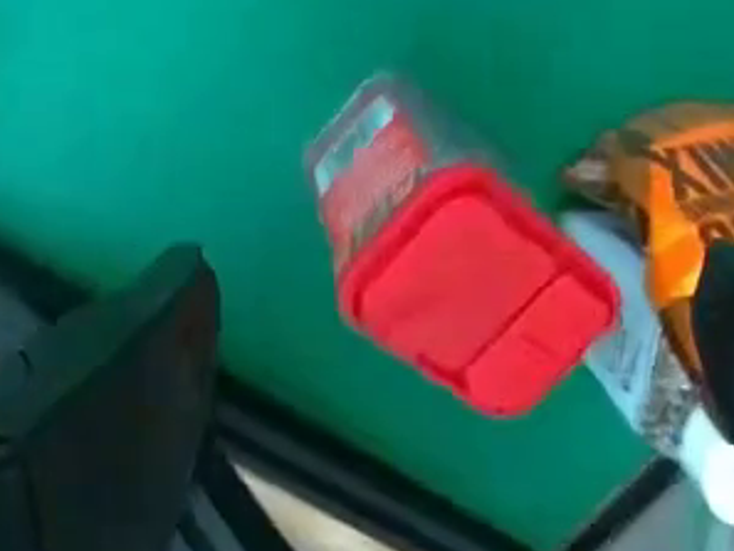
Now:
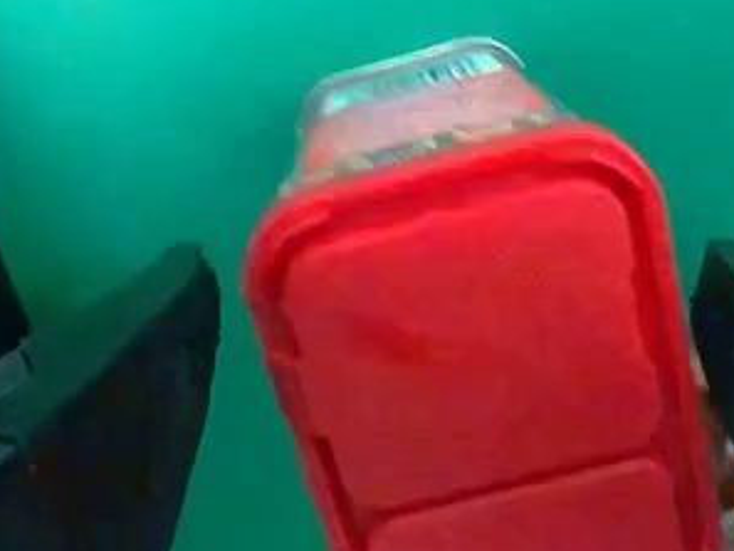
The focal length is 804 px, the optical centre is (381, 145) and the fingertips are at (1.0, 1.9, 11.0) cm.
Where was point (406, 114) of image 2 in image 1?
[363, 178]
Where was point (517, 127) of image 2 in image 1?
[415, 182]
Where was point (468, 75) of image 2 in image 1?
[379, 129]
